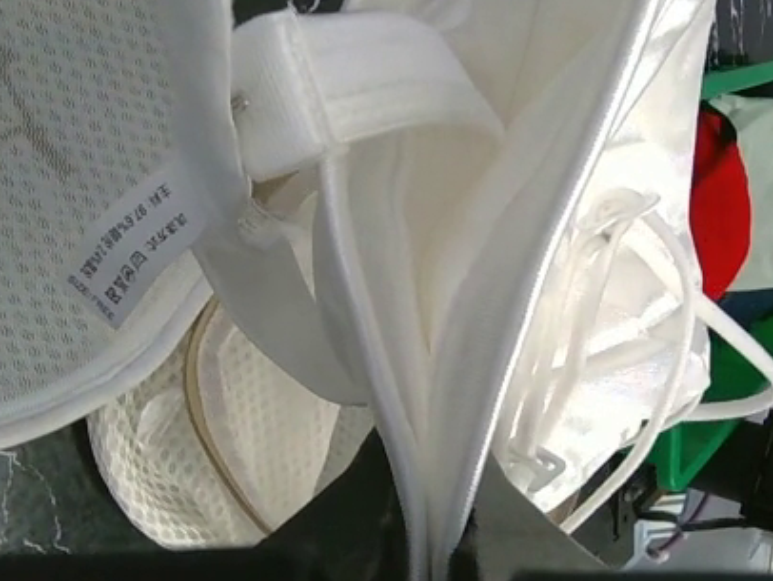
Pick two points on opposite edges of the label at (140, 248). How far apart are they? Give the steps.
Physical size ~ 1.1 cm
Opposite edges: (103, 216), (163, 269)
Apparent size = sqrt((163 - 103)**2 + (269 - 216)**2) = 80 px
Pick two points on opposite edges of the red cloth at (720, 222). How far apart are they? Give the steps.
Physical size ~ 11.6 cm
Opposite edges: (720, 115), (720, 296)
Apparent size = 296 - 115 = 181 px
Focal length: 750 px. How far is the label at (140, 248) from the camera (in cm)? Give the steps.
Depth = focal length * physical size / apparent size = 750 * 1.1 / 80 = 10.3 cm
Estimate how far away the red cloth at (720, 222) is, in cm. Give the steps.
Depth = focal length * physical size / apparent size = 750 * 11.6 / 181 = 48.1 cm
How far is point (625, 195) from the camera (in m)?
0.162
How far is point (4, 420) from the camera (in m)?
0.191
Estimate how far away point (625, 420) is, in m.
0.181
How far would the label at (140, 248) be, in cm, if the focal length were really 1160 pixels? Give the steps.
Depth = focal length * physical size / apparent size = 1160 * 1.1 / 80 = 15.9 cm
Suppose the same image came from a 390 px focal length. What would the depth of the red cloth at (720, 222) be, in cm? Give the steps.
Depth = focal length * physical size / apparent size = 390 * 11.6 / 181 = 25.0 cm
